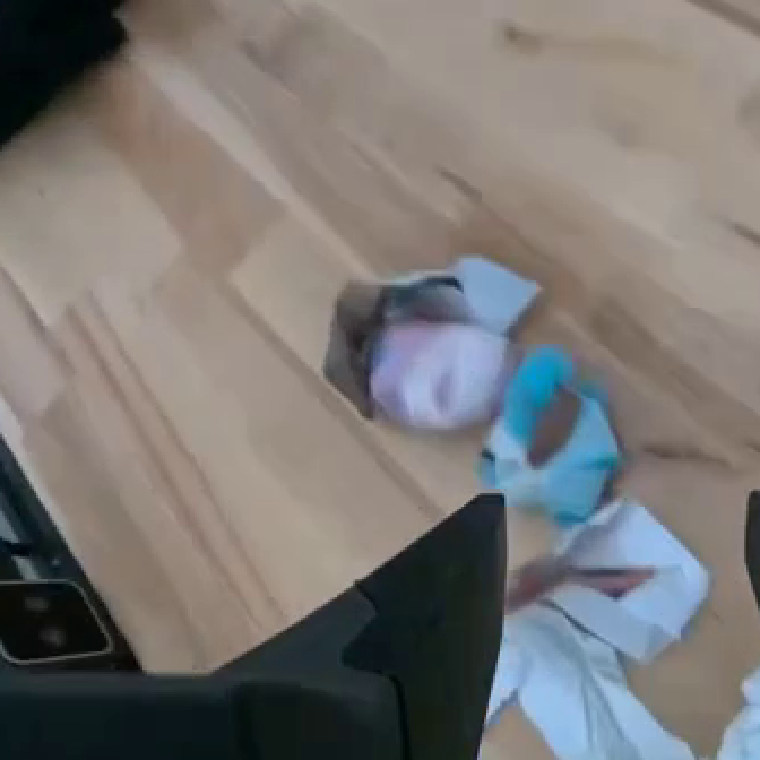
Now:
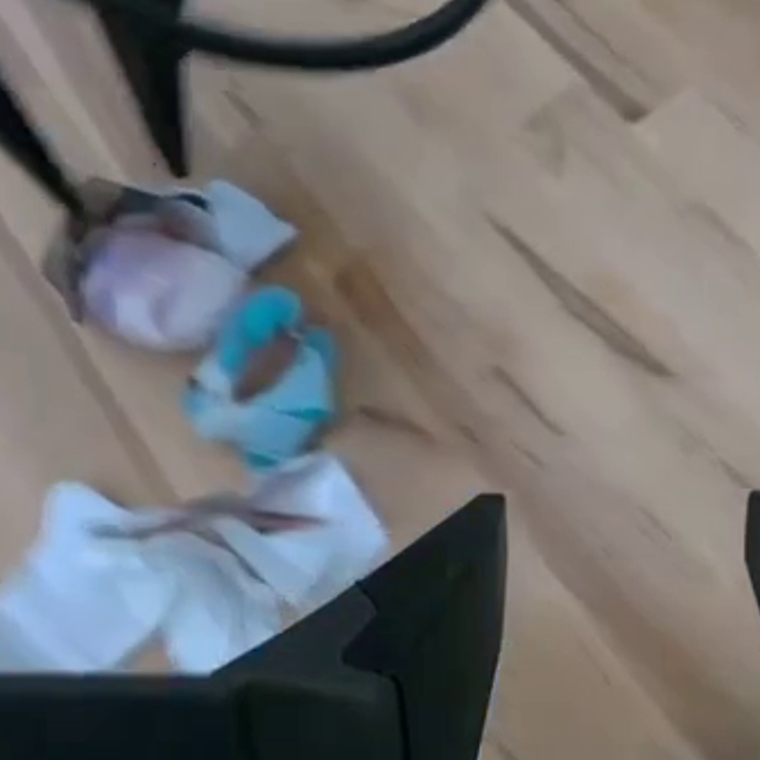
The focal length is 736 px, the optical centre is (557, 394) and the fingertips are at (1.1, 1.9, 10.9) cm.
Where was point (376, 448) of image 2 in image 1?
[672, 485]
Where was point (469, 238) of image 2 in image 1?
[711, 249]
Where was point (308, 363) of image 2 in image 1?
[590, 413]
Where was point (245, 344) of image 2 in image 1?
[530, 409]
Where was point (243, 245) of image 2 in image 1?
[495, 312]
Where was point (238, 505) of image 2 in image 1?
[559, 567]
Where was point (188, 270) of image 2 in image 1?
[456, 348]
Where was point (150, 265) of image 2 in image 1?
[423, 352]
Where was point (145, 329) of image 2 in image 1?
[434, 414]
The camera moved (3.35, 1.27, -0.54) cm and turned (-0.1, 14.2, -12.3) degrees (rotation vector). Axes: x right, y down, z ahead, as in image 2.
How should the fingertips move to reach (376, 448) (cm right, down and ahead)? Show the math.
In image 1: (672, 485)
Lens distortion: small
Corrected for the turn = (672, 485) rotated by (0.1, -14.2, 12.3) degrees = (468, 486)
Shift in x = 468 − 376 = 92 px
Pixels from centre = 468 − 557 = -89 px
Depth = (focal length × move right − pixels from centre × move ahead) ÷ shift = (736 × 3.35 − (-89) × (-0.54)) ÷ 92 = (2465.6 − 48.06) ÷ 92 = 2417.54 ÷ 92 = 26.3 cm
Right of the camera = (x − centre x) × depth ÷ focal length = (376 − 557) × 26.3 ÷ 736 = -6.5 cm
Down from the camera = (y − centre y) × depth ÷ focal length = (448 − 394) × 26.3 ÷ 736 = 1.9 cm
Offset = (right, down, depth) − fingertips = (-6.5, 1.9, 26.3) − (1.1, 1.9, 10.9) = (-7.6, 0.0, 15.4) cm
If I closed now, would that point be between the fingertips? no
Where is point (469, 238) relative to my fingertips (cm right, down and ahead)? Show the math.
In image 1: (711, 249)
Lens distortion: small
Corrected for the turn = (711, 249) rotated by (0.1, -14.2, 12.3) degrees = (554, 267)
Shift in x = 554 − 469 = 85 px
Pixels from centre = 554 − 557 = -3 px
Depth = (focal length × move right − pixels from centre × move ahead) ÷ shift = (736 × 3.35 − (-3) × (-0.54)) ÷ 85 = (2465.6 − 1.62) ÷ 85 = 2463.98 ÷ 85 = 29.0 cm
Right of the camera = (x − centre x) × depth ÷ focal length = (469 − 557) × 29.0 ÷ 736 = -3.5 cm
Down from the camera = (y − centre y) × depth ÷ focal length = (238 − 394) × 29.0 ÷ 736 = -6.1 cm
Offset = (right, down, depth) − fingertips = (-3.5, -6.1, 29.0) − (1.1, 1.9, 10.9) = (-4.6, -8.0, 18.1) cm
If I closed now, would that point be between the fingertips? no
